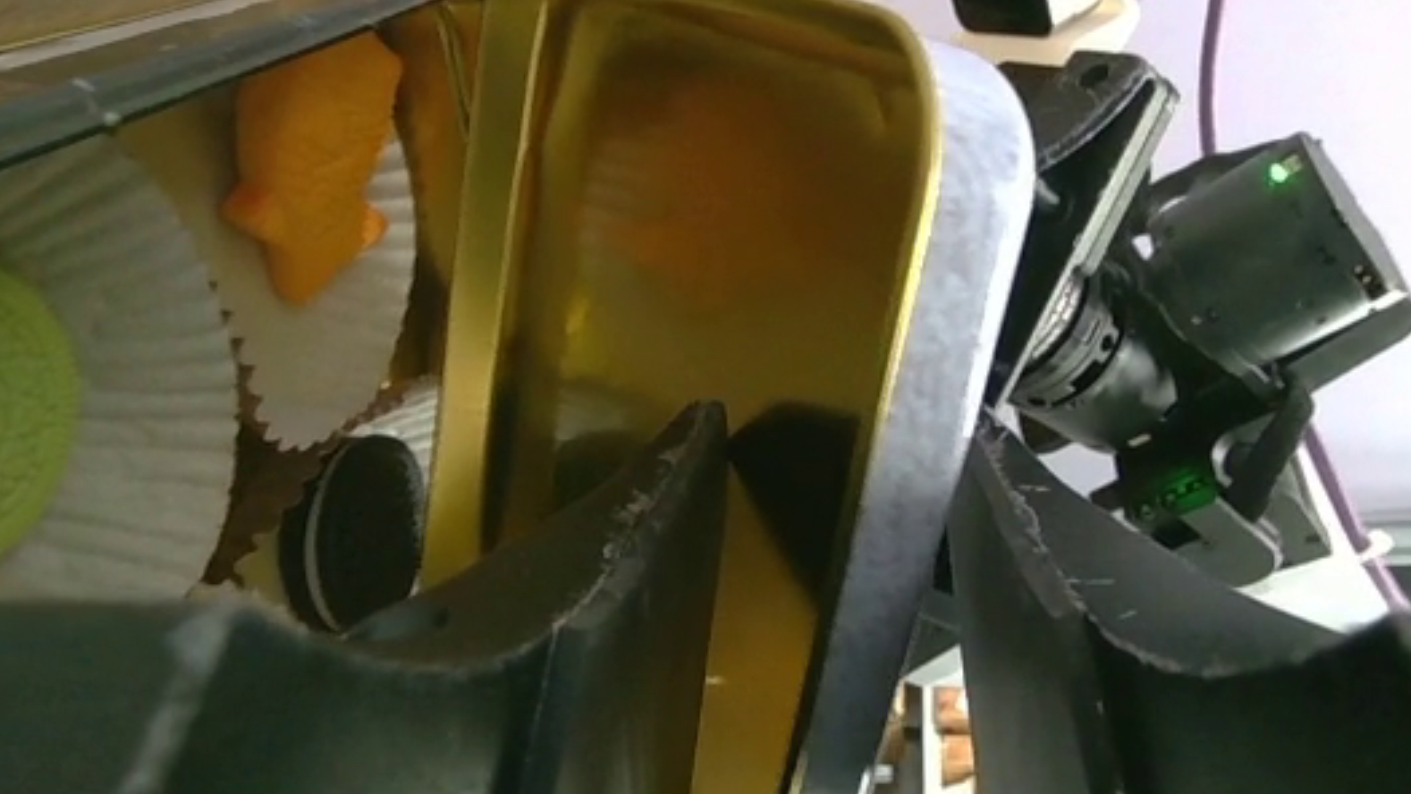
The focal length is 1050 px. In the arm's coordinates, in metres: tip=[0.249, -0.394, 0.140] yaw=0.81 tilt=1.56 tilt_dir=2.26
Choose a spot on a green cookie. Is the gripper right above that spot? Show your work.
Green cookie: pixel (25, 363)
Spot straight below the gripper: (86, 440)
Gap right in the picture ≈ -0.014 m
Gap up in the picture ≈ 0.006 m
Picture right, in the arm's axes = (cos(yaw), sin(yaw)) = (cos(0.81), sin(0.81)) = (0.689, 0.724)
Picture up, in the arm's axes = (-sin(yaw), cos(yaw)) = (-0.724, 0.689)
Move = gap right × picture right + gap up × picture up = -0.014 × (0.689, 0.724) + 0.006 × (-0.724, 0.689) = (-0.014, -0.006) m
New position = tip + move = (0.249, -0.394) + (-0.014, -0.006) = (0.235, -0.400) m
Distance to move = √((-0.014)² + (-0.006)²) = 0.015 m
Lined up (within 0.02 m)? 0.015 < 0.02, so yes
